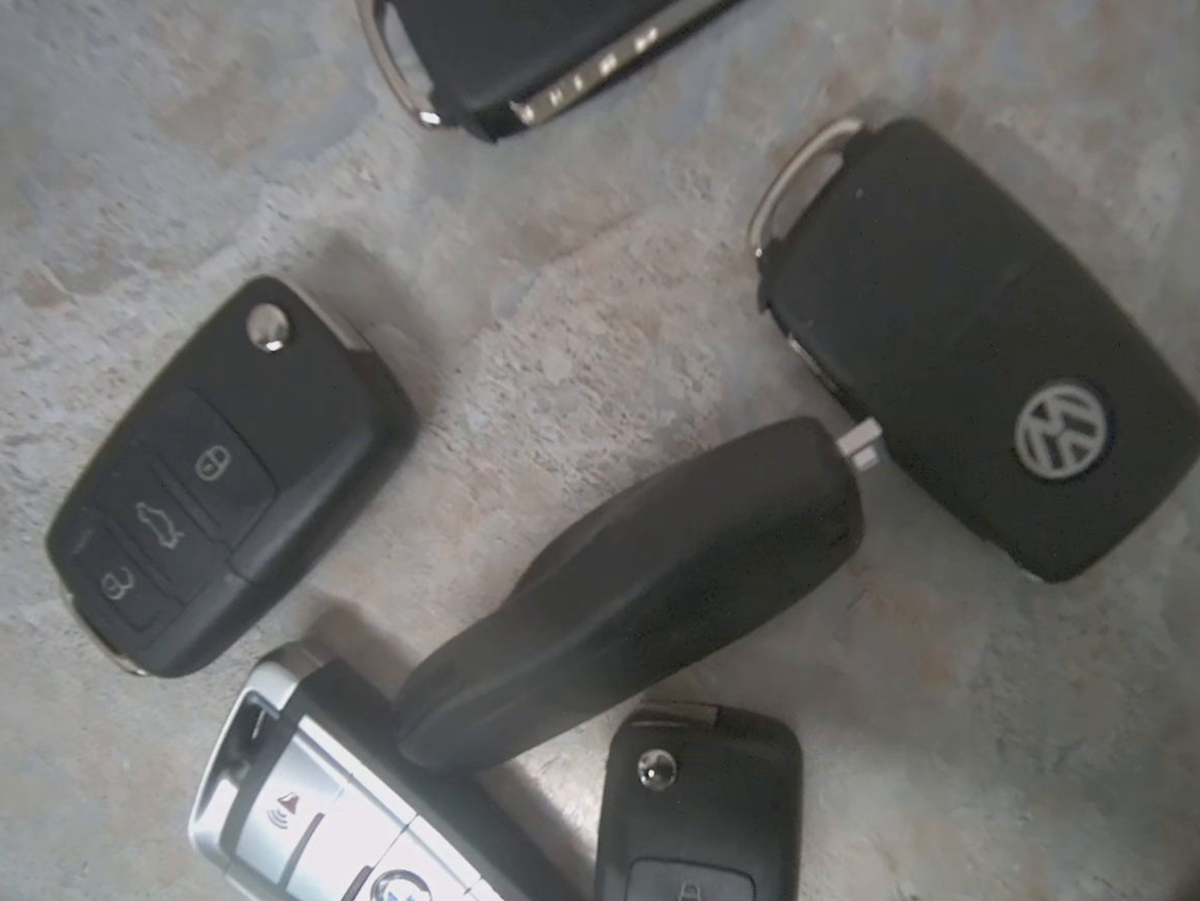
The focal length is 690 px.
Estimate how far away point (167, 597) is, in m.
0.12
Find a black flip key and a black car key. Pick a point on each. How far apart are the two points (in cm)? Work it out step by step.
Black flip key: at (933, 302), depth ≈ 9.9 cm
Black car key: at (269, 430), depth ≈ 11.1 cm
Difference across the image ≈ 10.3 cm
Depth difference = 11.1 - 9.9 = 1.2 cm
Distance = √(difference across the image² + depth difference²) = √(10.3² + 1.2²) = 10.4 cm
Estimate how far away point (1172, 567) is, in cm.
11.8
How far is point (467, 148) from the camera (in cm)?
11.8
